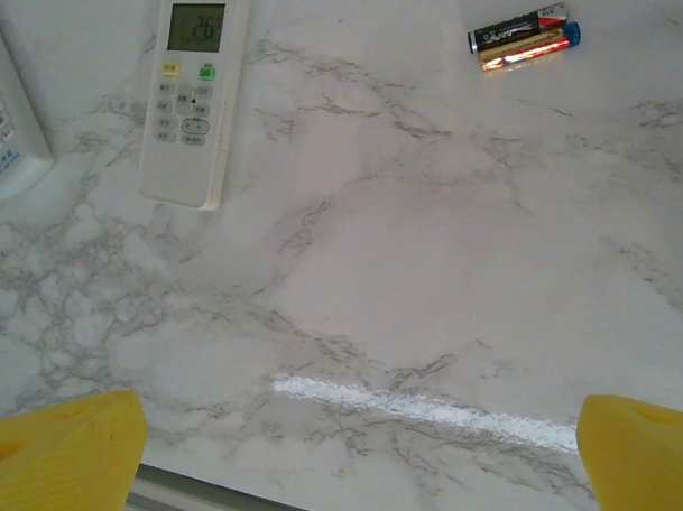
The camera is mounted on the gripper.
Q: Could the gripper sweep through the whole right half of the photo and hit the dark battery seen at [519, 28]?
A: yes
Q: Would panning the wrist camera slightly right bring the dark battery seen at [519, 28] nearer the image centre?
A: yes
Q: If you covered the half of the photo that does show the white remote control seen at [205, 9], which half would stay visible, right or left?
A: right
